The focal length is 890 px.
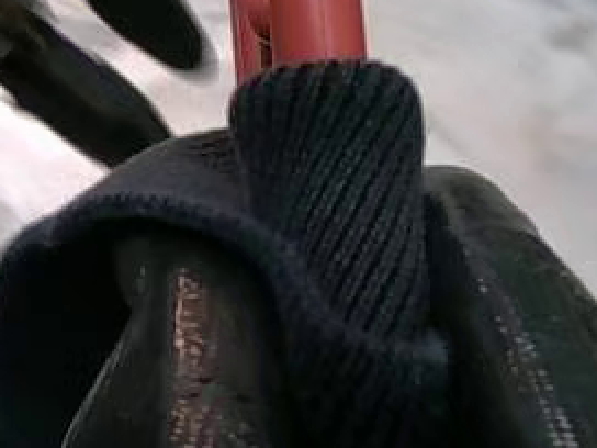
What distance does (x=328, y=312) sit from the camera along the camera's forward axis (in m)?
0.065

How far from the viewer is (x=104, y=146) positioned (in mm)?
282

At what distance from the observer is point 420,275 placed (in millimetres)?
69

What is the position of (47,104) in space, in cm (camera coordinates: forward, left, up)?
(26.9, 7.7, 3.6)

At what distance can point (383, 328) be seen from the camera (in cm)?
6.5

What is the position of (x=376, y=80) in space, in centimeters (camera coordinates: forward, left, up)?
(7.3, -0.6, 1.1)

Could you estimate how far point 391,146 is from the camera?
0.239ft

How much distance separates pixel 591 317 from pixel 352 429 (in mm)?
19

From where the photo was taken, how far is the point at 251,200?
2.93 inches

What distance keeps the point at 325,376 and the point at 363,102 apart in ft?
0.074

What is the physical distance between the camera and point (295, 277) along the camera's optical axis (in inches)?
2.62

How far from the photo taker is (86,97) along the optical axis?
27.3 centimetres

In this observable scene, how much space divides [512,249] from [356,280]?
13mm

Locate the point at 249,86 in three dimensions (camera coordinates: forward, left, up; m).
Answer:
(0.079, 0.004, 0.012)

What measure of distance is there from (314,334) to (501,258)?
0.62 inches

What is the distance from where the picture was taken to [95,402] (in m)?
0.063
